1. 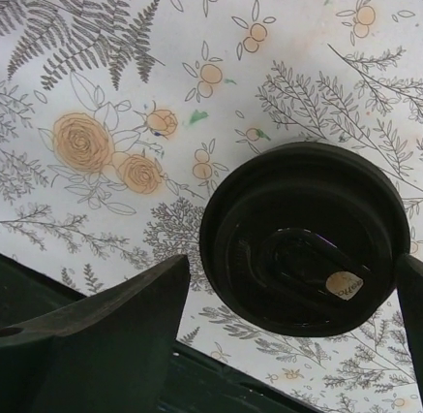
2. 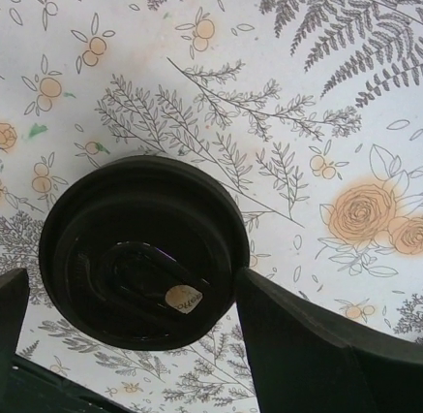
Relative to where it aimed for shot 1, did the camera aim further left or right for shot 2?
Right.
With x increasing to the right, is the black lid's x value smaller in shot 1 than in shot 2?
No.
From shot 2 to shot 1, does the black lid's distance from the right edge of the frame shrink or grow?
Shrink.
